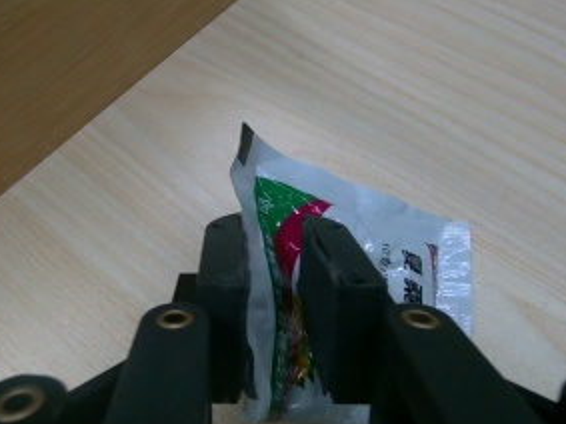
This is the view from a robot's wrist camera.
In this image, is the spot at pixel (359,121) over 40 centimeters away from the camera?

No

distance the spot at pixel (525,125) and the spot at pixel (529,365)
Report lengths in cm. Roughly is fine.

9 centimeters

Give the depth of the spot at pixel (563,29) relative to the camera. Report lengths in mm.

Depth: 194 millimeters.

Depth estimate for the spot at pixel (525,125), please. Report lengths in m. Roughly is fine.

The depth is 0.17 meters.

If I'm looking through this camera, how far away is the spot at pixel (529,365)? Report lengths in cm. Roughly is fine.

Close to 13 centimeters.

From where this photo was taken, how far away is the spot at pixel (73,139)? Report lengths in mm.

About 145 millimeters.

